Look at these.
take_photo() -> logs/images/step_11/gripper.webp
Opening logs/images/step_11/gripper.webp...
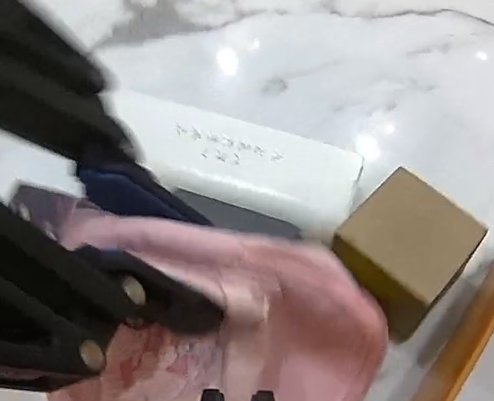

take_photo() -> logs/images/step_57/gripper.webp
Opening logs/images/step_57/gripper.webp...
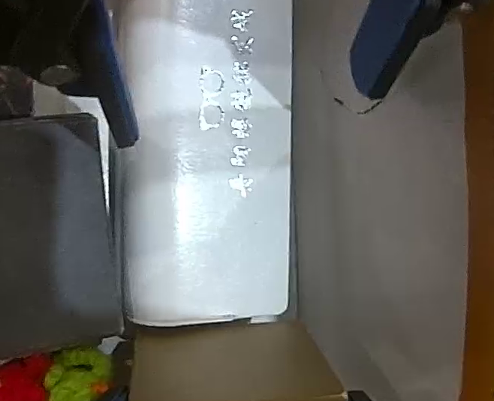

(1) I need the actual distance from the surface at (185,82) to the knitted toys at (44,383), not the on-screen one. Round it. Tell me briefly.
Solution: Roughly 11 cm in a straight line.
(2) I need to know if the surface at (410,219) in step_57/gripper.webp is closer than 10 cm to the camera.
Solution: Nope.
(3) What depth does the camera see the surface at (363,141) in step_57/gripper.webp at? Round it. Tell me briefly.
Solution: I'd say 17 cm.
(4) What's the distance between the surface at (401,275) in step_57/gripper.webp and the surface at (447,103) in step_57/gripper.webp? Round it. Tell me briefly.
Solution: Best guess: 5 cm.
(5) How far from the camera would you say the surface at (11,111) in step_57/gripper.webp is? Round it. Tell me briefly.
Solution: Around 16 cm.
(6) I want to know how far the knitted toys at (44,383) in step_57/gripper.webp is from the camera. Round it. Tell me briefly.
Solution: 16 cm.
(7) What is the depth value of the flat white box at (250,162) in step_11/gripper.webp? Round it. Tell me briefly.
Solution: 31 cm, roughly.
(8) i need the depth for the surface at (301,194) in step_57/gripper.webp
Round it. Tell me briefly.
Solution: Its depth is about 21 cm.
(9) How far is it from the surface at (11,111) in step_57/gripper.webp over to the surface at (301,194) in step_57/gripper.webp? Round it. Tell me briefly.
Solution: I'd say 11 cm.
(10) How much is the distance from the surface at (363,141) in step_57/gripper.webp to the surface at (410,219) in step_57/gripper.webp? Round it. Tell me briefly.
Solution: Around 3 cm, point to point.
